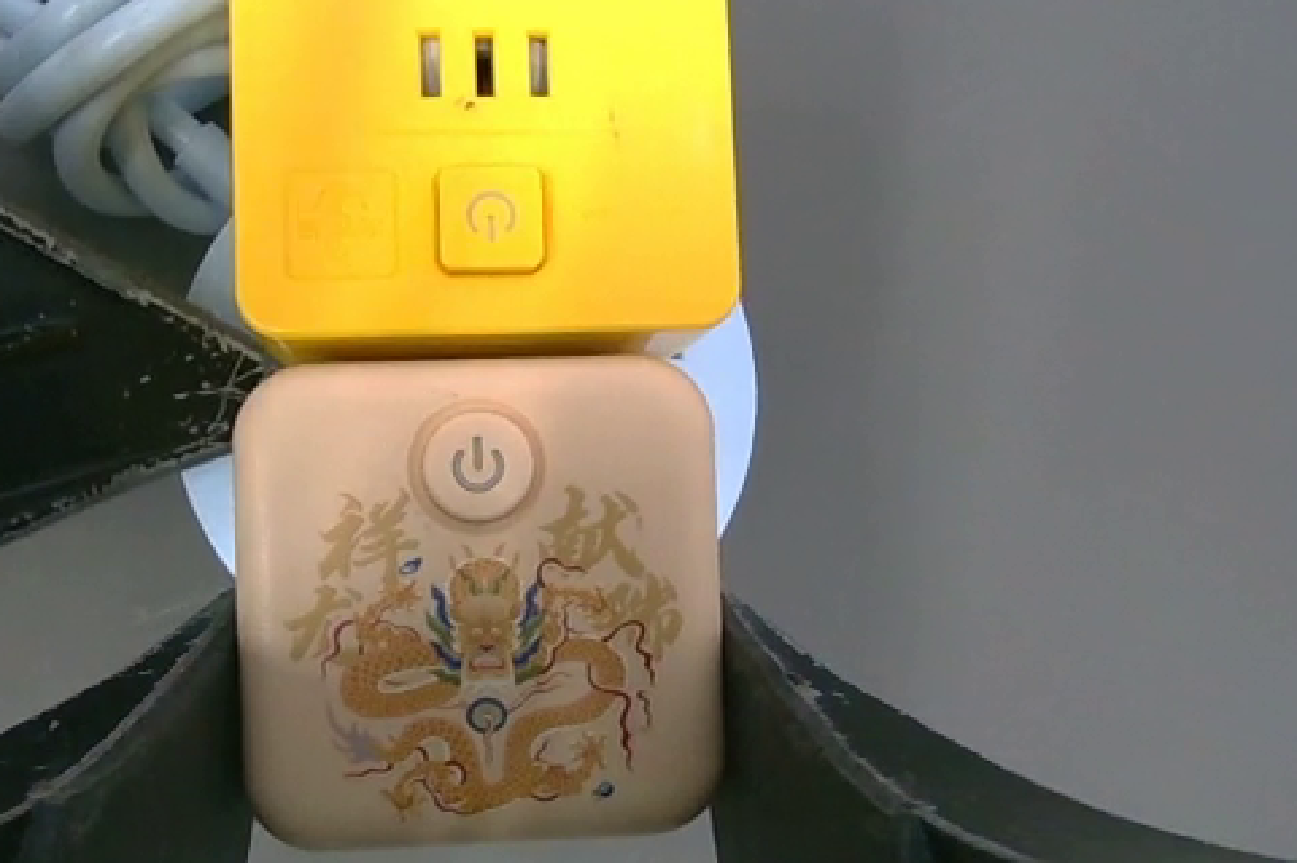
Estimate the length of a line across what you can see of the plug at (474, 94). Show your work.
Actual span ≈ 5.7 cm
Edge pixels: (232, 102), (728, 87)
Span in pixels = √((728 - 232)² + (102 - 87)²) = 496 px
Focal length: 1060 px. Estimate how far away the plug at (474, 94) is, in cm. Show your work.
Distance = focal length · actual span / span in pixels = 1060 · 5.7 / 496 = 12.2 cm
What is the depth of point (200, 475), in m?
0.178
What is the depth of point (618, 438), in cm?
11.9
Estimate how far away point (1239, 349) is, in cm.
22.4
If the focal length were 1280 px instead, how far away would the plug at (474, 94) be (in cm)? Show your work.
Distance = focal length · actual span / span in pixels = 1280 · 5.7 / 496 = 14.7 cm
